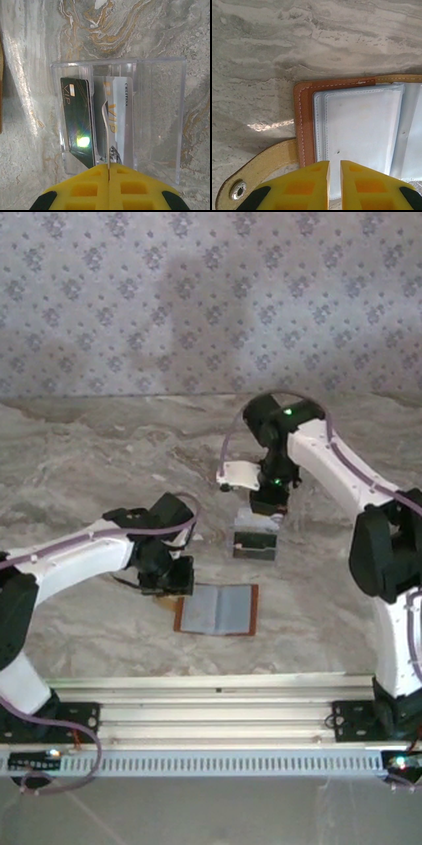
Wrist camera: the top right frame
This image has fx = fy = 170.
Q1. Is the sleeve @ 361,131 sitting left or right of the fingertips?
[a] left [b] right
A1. b

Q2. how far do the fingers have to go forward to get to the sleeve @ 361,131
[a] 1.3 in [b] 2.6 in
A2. a

